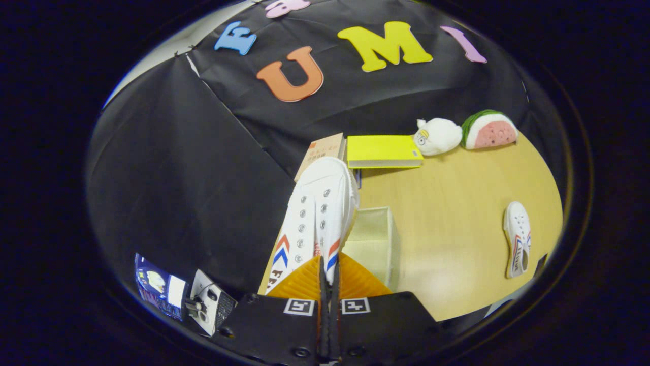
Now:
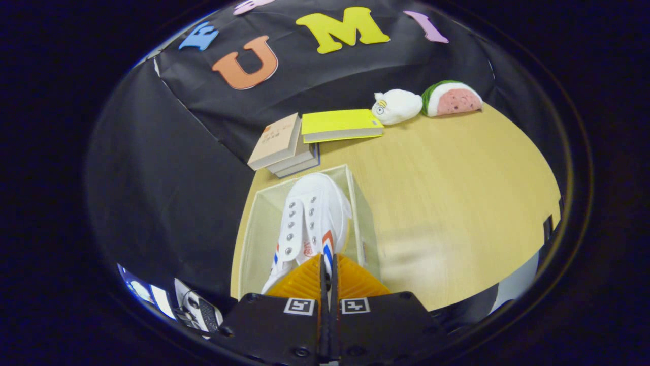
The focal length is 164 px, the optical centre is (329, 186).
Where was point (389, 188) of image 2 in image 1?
[419, 220]
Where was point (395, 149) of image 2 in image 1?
[431, 181]
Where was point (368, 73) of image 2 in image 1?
[412, 96]
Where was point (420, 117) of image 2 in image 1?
[458, 149]
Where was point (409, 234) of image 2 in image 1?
[427, 262]
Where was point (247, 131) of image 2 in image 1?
[292, 143]
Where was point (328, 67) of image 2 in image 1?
[372, 87]
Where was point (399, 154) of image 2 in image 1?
[434, 187]
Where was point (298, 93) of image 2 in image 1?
[343, 111]
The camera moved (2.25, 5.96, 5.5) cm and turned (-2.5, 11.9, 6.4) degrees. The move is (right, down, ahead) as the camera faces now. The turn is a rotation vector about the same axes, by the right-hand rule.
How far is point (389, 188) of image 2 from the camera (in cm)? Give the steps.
Match in image 1: (419, 220)
Lens distortion: too large to triangulate
Estimated depth: about 38.2 cm
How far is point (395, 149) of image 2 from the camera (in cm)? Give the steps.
Match in image 1: (431, 181)
Lens distortion: too large to triangulate
Estimated depth: about 45.8 cm
